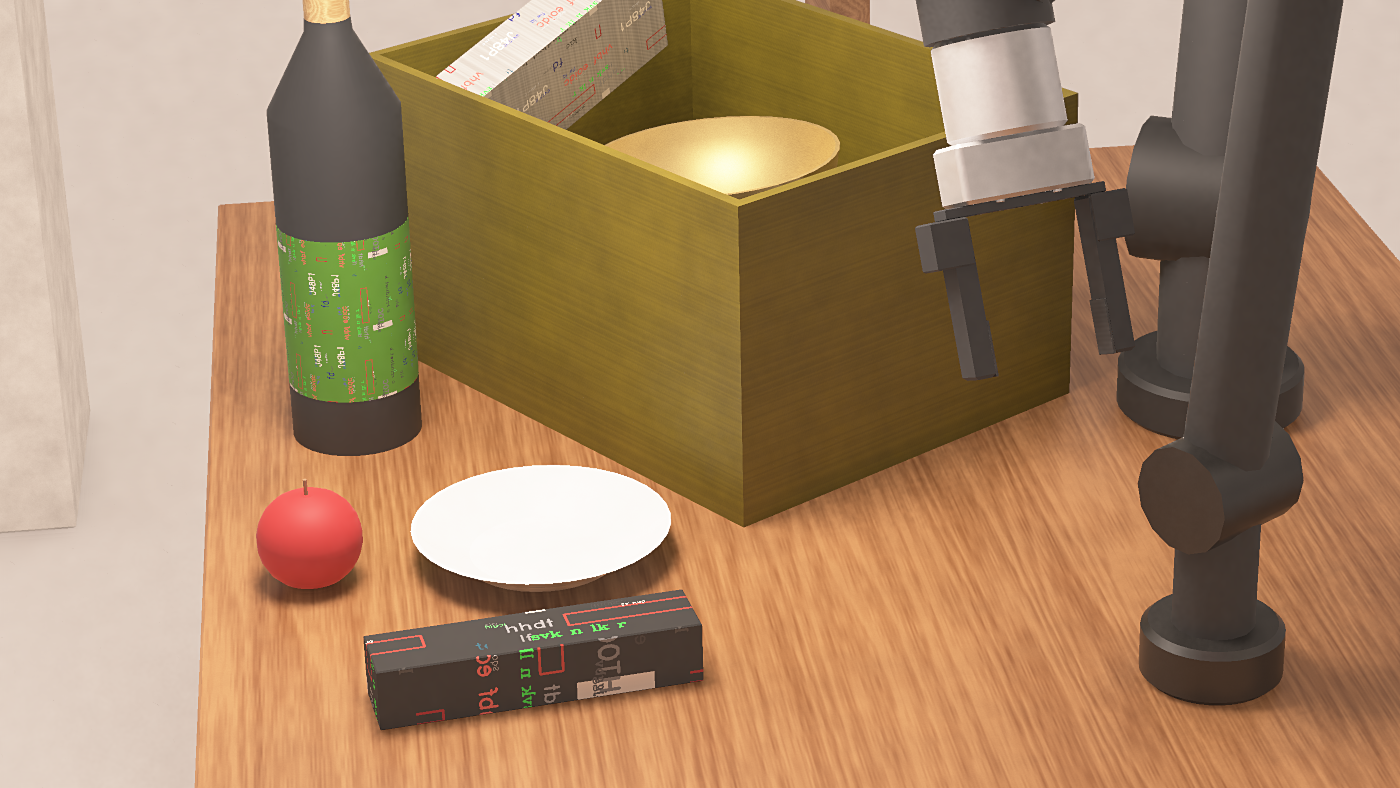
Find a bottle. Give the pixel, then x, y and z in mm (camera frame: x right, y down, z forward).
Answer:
(343, 243), at (-233, -98, 2041)

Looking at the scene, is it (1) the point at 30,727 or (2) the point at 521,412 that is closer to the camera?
(2) the point at 521,412

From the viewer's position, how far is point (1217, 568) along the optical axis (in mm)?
1763

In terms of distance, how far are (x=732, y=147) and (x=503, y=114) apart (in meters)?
0.228

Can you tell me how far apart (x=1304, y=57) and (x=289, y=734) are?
2.223 feet

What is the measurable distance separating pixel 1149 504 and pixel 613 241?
16.92 inches

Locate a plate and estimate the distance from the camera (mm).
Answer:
(541, 526), 1997 mm

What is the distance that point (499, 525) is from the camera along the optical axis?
1999mm

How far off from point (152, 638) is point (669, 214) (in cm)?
165.2

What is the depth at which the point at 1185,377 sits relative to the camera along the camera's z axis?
210.7cm

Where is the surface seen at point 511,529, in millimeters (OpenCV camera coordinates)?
(-120, 86, 1994)

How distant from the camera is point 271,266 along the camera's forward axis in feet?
7.919

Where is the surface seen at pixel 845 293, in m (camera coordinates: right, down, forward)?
(0.093, -0.064, 1.992)

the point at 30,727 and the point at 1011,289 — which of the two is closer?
the point at 1011,289

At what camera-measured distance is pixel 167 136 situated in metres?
4.931

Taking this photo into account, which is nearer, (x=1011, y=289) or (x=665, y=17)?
(x=1011, y=289)

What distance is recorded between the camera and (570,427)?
211.9cm

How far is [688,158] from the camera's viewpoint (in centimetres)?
224.1

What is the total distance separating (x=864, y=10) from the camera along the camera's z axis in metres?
3.781
